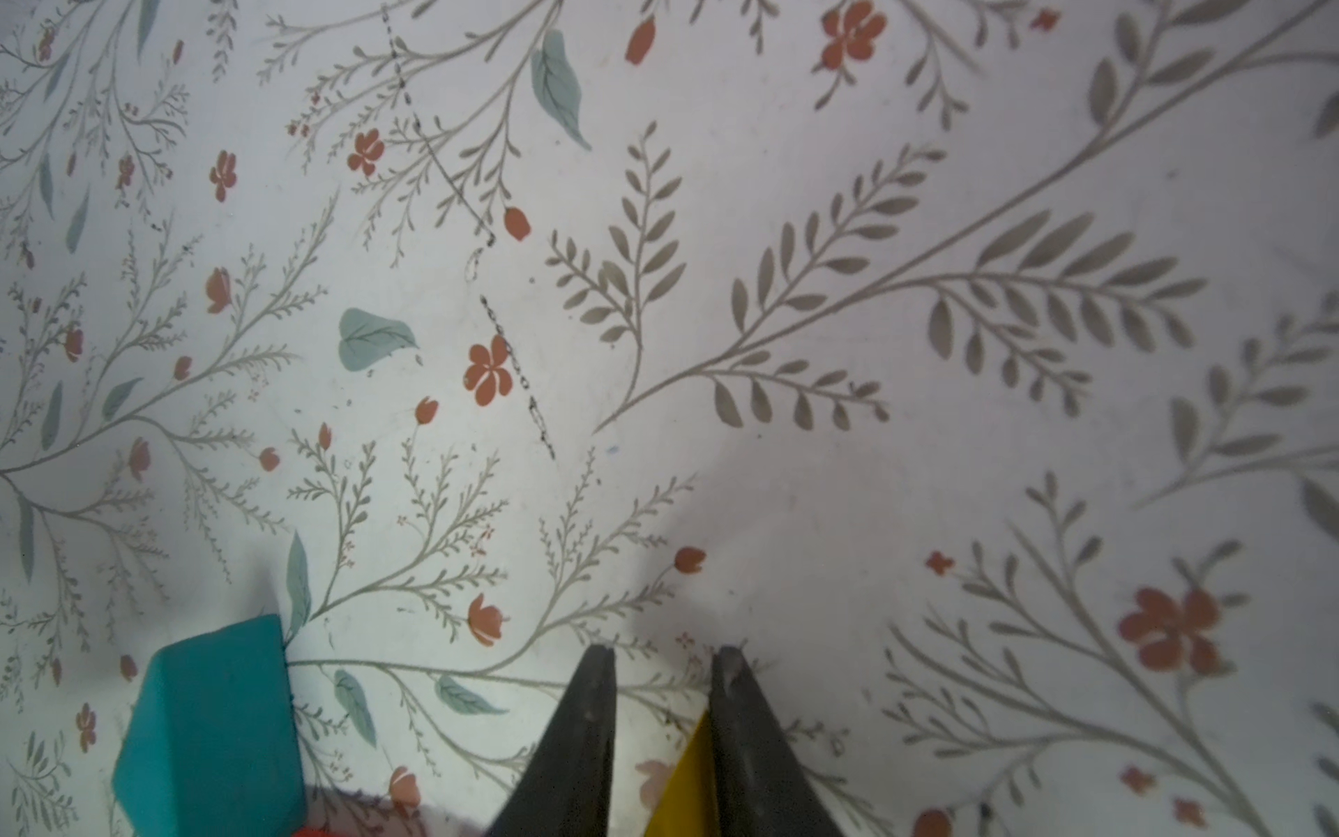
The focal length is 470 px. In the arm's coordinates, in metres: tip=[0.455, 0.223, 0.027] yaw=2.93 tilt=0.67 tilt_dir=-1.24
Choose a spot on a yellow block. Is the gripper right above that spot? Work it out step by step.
Yellow block: at (685, 812)
Going straight down, the gripper lands at: (680, 661)
Error right in the picture ≈ 0.008 m
Error up in the picture ≈ -0.015 m
Picture right, in the arm's axes = (cos(yaw), sin(yaw)) = (cos(2.93), sin(2.93)) = (-0.978, 0.210)
Picture up, in the arm's axes = (-sin(yaw), cos(yaw)) = (-0.210, -0.978)
Move = error right · picture right + error up · picture up = 0.008 · (-0.978, 0.210) + (-0.015) · (-0.210, -0.978) = (-0.005, 0.016) m
Target = tip + move = (0.455, 0.223) + (-0.005, 0.016) = (0.450, 0.239) m
Length of the move = √((-0.005)² + 0.016²) = 0.017 m
Lined up (within 0.02 m)? 0.017 < 0.02, so yes
